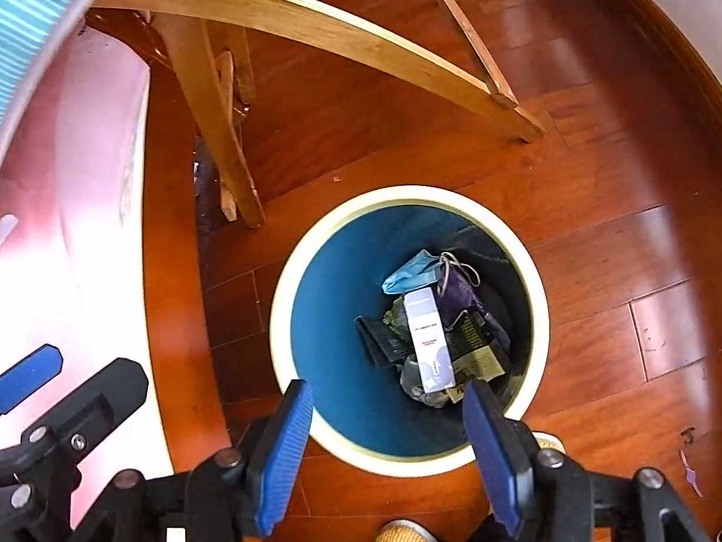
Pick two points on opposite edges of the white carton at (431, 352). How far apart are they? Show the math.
Physical size ≈ 11.6 cm
Endpoints: (416, 290), (441, 391)
Apparent size = √((441 − 416)² + (391 − 290)²) = 104 px
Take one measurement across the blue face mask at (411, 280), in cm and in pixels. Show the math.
Physical size ≈ 7.9 cm
Endpoints: (393, 295), (440, 257)
Apparent size = √((440 − 393)² + (295 − 257)²) = 60 px
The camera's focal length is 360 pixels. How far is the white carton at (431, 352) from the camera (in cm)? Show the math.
Distance from the camera = focal length × physical size / apparent size = 360 × 11.6 / 104 = 40.2 cm
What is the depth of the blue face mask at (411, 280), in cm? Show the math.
Distance from the camera = focal length × physical size / apparent size = 360 × 7.9 / 60 = 47.4 cm
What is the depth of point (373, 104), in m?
0.596
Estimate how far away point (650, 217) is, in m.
0.428
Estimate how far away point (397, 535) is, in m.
0.467
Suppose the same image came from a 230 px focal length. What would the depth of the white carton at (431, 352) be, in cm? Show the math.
Distance from the camera = focal length × physical size / apparent size = 230 × 11.6 / 104 = 25.7 cm
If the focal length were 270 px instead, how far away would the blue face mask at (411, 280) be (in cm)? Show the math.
Distance from the camera = focal length × physical size / apparent size = 270 × 7.9 / 60 = 35.5 cm
